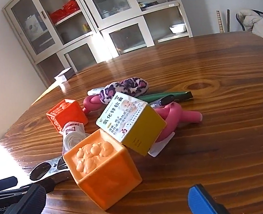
- From where this photo was taken, how far away is the yellow ointment box seen at <131, 121>?
a: 4.2 inches
b: 6.2 inches
c: 2.8 inches
- b
- please estimate depth for the point at <38, 71>
a: 48.2 inches
b: 71.3 inches
- b
- From where the camera stands, is the pale orange cube seen at <100, 168> or the point at <223, 23> closer?
a: the point at <223, 23>
b: the pale orange cube seen at <100, 168>
- b
- Distance from the pale orange cube seen at <100, 168> to the yellow ointment box seen at <131, 121>?
a: 2.0 inches
b: 4.1 inches
- a
- Could you work out the distance between the point at <198, 49> and the point at <38, 71>?
a: 44.0 inches
b: 26.0 inches
c: 74.3 inches
- c
- How far is the point at <144, 203> to the point at <223, 23>?
a: 127.8 inches
b: 84.3 inches
- b
